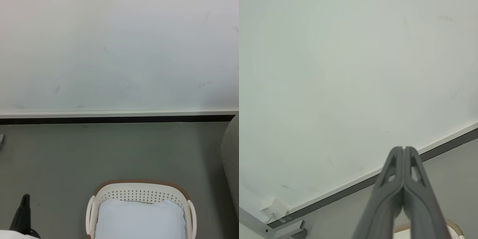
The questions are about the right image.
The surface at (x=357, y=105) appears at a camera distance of 774 millimeters.
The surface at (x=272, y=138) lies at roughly 910 millimeters from the camera.
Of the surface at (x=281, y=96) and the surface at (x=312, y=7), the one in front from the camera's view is the surface at (x=312, y=7).
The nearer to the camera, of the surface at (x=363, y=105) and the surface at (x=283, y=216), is the surface at (x=363, y=105).
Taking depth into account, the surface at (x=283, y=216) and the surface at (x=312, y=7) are 913 millimeters apart.
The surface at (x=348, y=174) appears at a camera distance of 944 millimeters.
